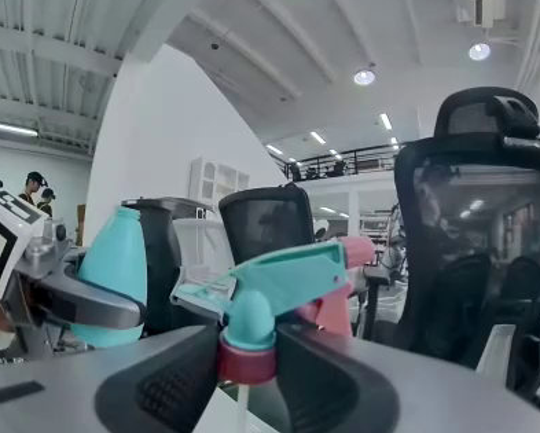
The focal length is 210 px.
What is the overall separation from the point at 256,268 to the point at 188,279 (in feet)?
4.78

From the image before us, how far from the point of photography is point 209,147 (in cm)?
279.5

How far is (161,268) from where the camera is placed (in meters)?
1.28

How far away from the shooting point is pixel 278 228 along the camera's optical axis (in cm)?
69.4

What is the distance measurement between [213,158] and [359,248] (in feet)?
9.83

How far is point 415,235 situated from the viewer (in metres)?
0.42

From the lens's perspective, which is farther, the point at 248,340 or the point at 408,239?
the point at 408,239

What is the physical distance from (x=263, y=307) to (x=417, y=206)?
45.2 centimetres

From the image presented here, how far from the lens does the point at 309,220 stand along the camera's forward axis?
602 mm

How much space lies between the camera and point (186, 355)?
0.07 metres

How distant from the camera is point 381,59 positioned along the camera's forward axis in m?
3.91

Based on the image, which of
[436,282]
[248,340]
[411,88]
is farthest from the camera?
[411,88]

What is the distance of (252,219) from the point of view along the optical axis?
0.78 meters

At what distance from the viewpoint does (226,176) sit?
3.07 m

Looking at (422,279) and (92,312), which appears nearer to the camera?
(92,312)

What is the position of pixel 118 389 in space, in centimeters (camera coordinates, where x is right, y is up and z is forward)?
(-4.4, -5.2, 4.1)

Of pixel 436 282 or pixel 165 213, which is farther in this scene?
pixel 165 213

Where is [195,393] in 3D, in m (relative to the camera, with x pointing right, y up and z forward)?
(-0.033, -0.085, 0.076)

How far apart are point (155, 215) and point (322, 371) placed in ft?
4.87

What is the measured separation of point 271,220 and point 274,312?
0.60m

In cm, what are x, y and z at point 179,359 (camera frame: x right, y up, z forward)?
(-3.5, -5.7, 6.8)

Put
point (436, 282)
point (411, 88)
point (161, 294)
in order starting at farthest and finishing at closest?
1. point (411, 88)
2. point (161, 294)
3. point (436, 282)

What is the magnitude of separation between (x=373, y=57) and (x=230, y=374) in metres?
5.79
